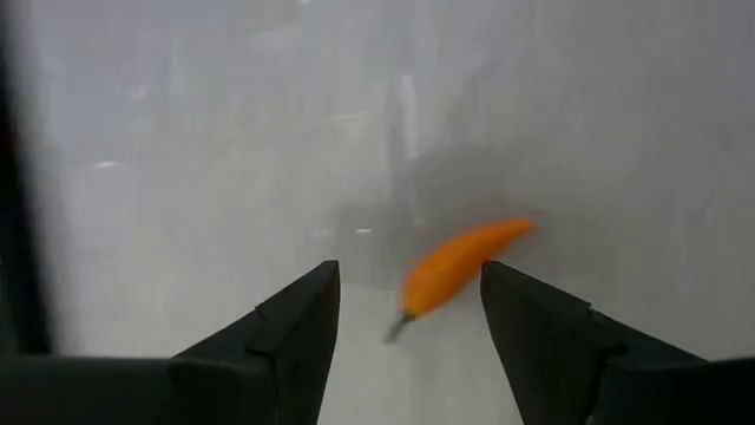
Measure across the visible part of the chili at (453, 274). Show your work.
True size ≈ 1.6 cm
Opposite edges: (434, 252), (464, 287)
Apparent size = √((464 − 434)² + (287 − 252)²) = 46 px
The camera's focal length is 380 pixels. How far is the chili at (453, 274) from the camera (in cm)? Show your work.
Depth = focal length × true size ÷ apparent size = 380 × 1.6 ÷ 46 = 13.2 cm
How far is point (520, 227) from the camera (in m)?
0.126
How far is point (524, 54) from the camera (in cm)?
12.2
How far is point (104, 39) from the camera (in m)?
0.147
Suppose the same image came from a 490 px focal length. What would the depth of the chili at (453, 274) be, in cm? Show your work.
Depth = focal length × true size ÷ apparent size = 490 × 1.6 ÷ 46 = 17.0 cm
